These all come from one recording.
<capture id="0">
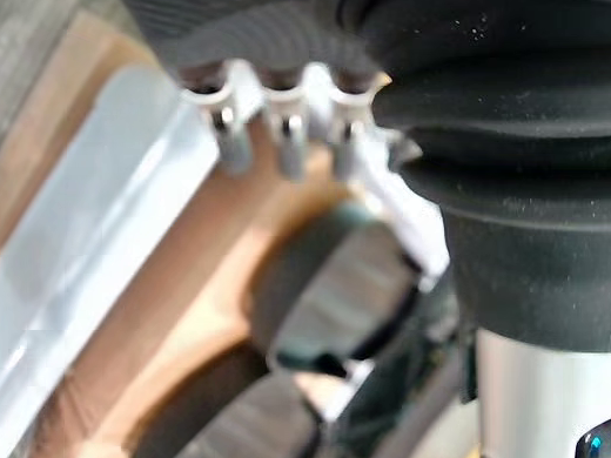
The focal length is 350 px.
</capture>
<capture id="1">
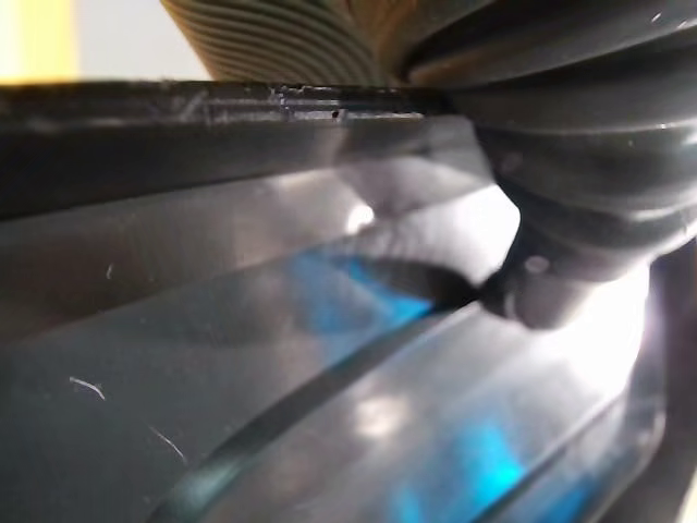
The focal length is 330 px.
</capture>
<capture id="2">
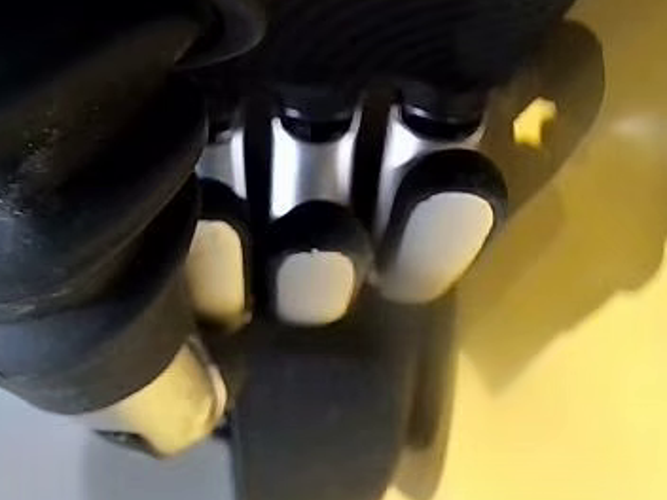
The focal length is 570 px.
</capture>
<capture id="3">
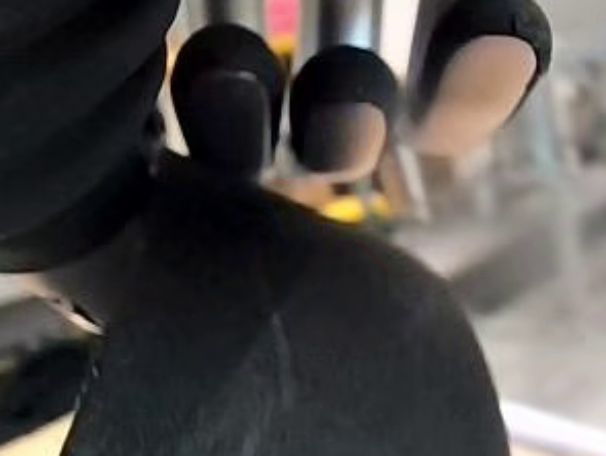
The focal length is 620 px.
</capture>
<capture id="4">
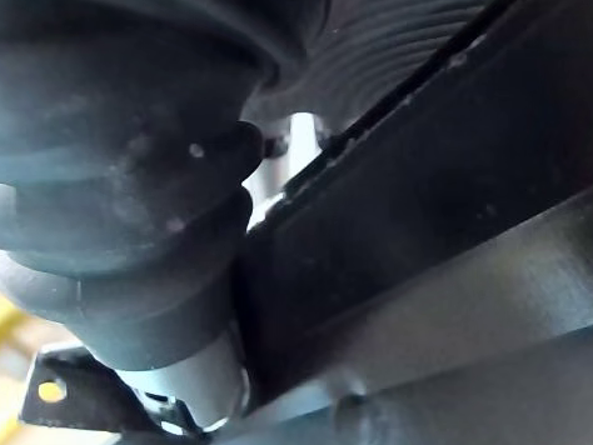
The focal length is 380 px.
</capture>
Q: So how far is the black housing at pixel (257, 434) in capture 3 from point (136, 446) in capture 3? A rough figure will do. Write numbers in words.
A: fourteen millimetres
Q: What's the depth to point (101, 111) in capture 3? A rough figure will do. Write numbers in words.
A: seventy-one millimetres
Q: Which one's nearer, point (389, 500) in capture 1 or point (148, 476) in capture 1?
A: point (148, 476) in capture 1
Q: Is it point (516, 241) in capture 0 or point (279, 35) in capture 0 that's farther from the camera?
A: point (279, 35) in capture 0
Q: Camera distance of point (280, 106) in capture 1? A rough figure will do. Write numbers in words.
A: fifty-two millimetres
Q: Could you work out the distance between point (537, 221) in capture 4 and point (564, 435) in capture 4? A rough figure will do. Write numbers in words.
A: forty millimetres
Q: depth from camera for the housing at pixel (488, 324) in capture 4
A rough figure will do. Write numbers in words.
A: seventy-seven millimetres
